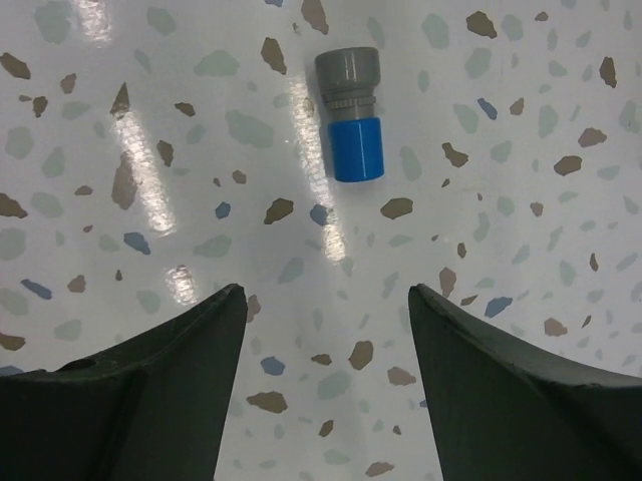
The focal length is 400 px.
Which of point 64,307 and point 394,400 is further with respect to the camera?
point 394,400

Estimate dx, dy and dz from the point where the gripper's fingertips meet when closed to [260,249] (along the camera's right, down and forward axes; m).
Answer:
(-0.038, -0.016, 0.081)

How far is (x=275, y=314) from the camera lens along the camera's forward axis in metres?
0.24

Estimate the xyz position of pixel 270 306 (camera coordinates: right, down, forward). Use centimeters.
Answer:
(-3.5, 3.6, 23.9)

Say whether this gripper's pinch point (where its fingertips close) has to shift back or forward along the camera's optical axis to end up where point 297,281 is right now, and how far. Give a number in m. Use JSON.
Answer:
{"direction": "forward", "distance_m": 0.089}

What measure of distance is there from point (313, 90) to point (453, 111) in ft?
0.28

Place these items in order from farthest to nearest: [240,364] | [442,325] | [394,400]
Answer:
[394,400]
[240,364]
[442,325]

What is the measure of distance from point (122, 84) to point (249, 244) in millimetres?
104

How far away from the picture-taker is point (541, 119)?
9.64 inches

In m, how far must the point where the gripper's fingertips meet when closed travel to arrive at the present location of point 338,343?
0.11

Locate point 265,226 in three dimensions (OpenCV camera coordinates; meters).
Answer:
(-0.037, -0.011, 0.227)

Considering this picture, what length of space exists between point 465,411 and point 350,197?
0.520 ft

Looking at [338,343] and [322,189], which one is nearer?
[322,189]

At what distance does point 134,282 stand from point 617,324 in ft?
1.11

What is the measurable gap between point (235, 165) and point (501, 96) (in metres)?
0.16

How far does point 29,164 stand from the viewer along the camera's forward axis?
0.645 feet

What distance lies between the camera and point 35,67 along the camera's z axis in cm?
18.8

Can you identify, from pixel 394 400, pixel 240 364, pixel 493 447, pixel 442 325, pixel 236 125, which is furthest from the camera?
pixel 394 400

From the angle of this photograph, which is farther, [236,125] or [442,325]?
[236,125]

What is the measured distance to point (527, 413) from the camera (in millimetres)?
63

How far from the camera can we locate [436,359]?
116 millimetres

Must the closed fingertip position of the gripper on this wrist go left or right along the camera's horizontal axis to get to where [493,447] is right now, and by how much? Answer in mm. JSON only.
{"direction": "right", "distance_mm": 33}

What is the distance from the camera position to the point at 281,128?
0.710ft

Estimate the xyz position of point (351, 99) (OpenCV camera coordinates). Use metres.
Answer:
(0.011, -0.072, 0.193)

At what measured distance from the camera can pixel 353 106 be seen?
19.5 centimetres

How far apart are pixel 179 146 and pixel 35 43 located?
0.08 metres

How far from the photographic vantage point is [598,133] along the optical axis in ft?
0.84
